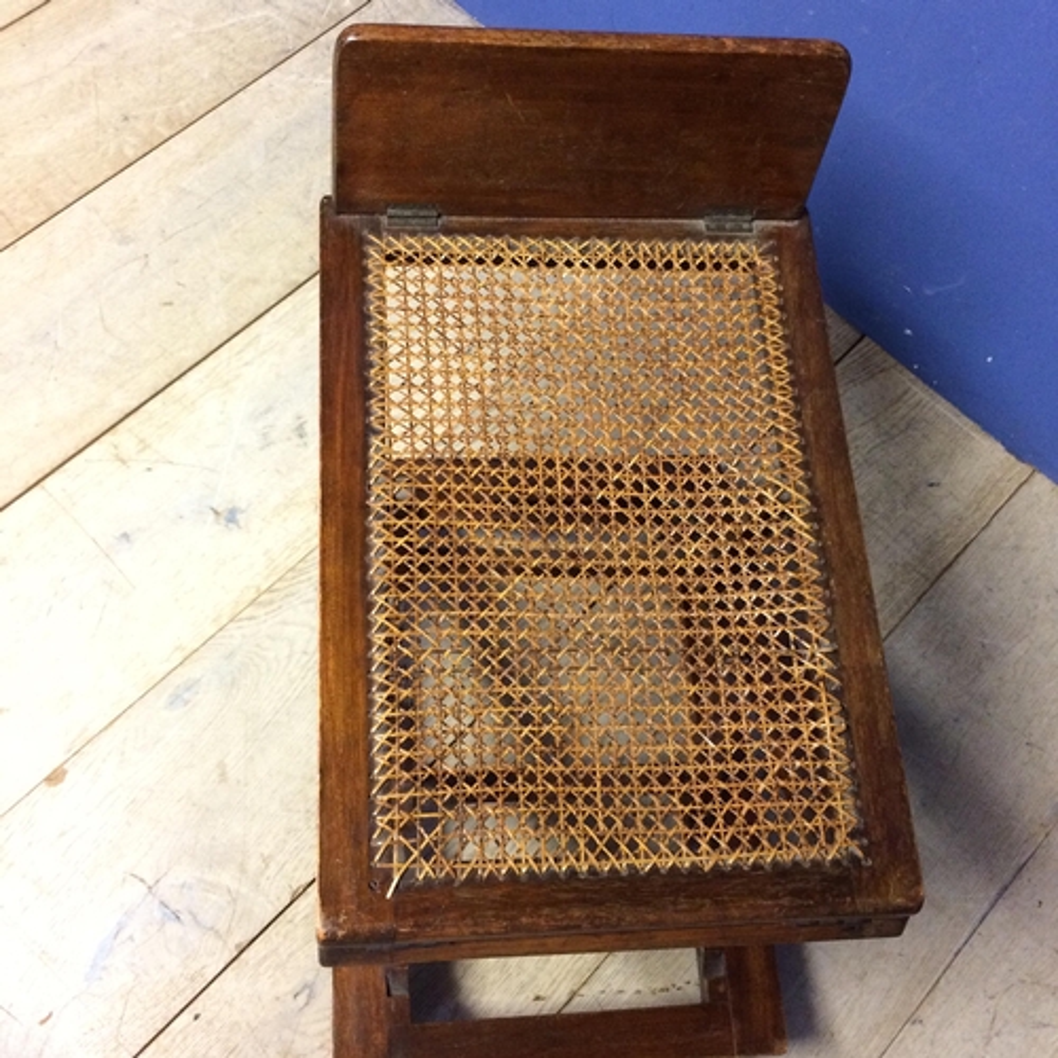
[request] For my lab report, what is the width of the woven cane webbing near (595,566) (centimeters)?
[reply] roughly 29.1 centimeters
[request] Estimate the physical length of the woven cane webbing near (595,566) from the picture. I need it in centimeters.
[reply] It's about 41.7 centimeters long.
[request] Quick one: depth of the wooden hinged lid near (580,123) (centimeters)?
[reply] Somewhere near 124.8 centimeters.
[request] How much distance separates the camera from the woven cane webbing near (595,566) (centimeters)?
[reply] Maybe 125.8 centimeters.
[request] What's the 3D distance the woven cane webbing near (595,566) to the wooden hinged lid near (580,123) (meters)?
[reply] Estimated: 0.292 meters.
